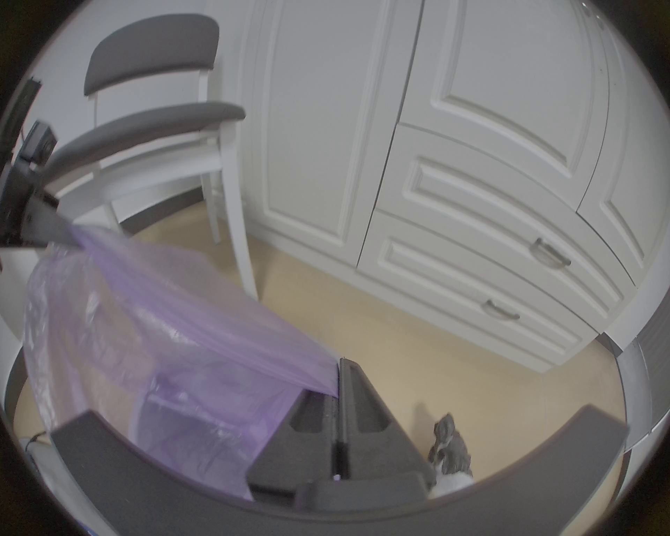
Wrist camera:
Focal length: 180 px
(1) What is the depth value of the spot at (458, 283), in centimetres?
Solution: 38.2 centimetres.
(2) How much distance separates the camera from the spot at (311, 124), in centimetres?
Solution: 34.3 centimetres.
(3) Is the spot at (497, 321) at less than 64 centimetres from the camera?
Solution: Yes.
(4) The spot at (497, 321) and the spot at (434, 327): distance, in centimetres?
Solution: 18.3 centimetres.
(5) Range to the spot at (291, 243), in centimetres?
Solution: 59.8 centimetres.
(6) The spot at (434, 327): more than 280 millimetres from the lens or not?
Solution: Yes.
